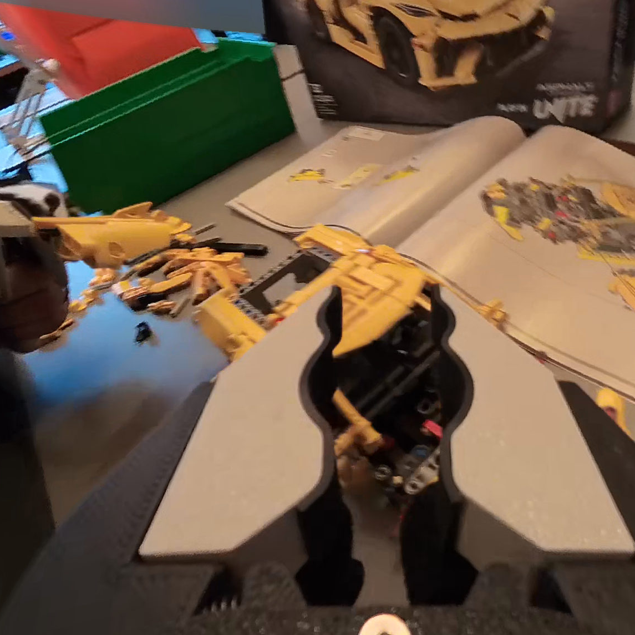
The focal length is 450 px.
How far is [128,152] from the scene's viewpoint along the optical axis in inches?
21.87

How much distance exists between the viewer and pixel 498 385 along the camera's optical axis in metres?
0.09

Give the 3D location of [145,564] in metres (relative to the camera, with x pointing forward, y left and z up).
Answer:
(0.065, 0.023, -0.034)

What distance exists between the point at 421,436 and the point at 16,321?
288mm

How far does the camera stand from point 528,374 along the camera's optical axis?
0.09 meters

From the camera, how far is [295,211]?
0.46m

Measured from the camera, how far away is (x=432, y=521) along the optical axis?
7.35 inches

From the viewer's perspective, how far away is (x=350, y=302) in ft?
0.73

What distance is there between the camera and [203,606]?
2.32 inches

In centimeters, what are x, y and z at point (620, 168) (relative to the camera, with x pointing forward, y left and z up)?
(30.2, -22.7, 11.0)

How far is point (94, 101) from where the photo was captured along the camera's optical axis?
0.70 m

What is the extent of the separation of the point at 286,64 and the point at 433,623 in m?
1.02

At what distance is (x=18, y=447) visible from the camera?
0.33 metres

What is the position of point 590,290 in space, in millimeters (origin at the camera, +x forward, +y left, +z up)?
(248, -168, 16)
